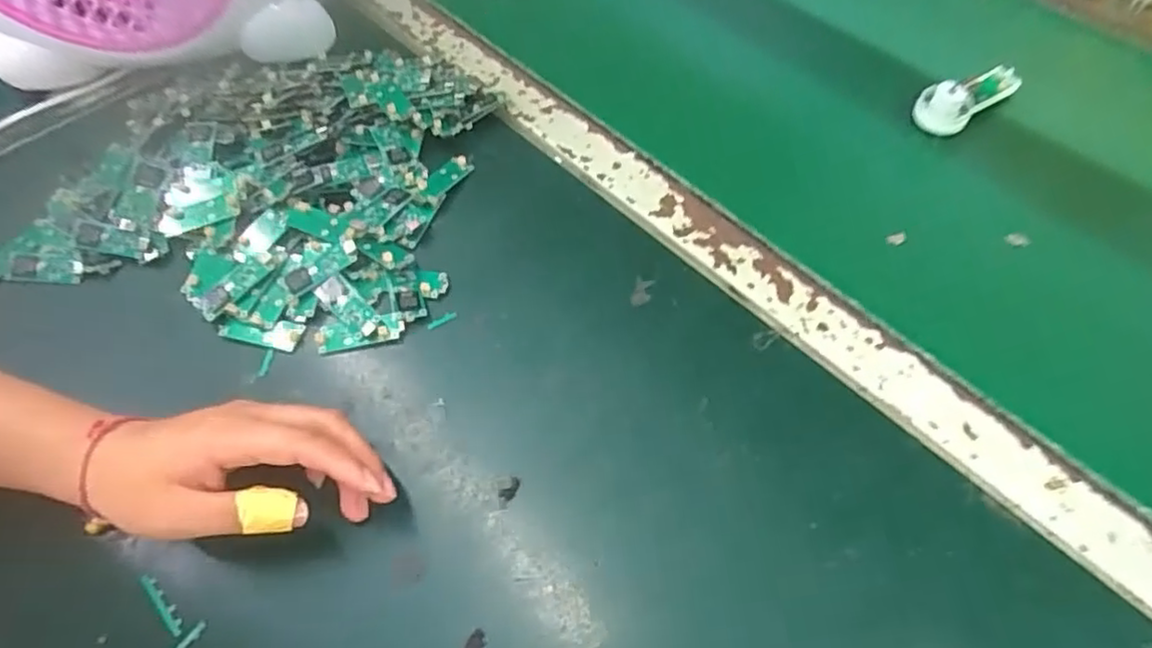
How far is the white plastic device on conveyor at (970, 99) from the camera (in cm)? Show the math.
Opposite edges: (919, 129), (1007, 66)
Physical size: about 8.5 cm
Apparent size = sqrt((1007 - 919)^2 + (129 - 66)^2) = 108 px
Focal length: about 650 px
Depth = focal length * physical size / apparent size = 650 * 8.5 / 108 = 51.2 cm
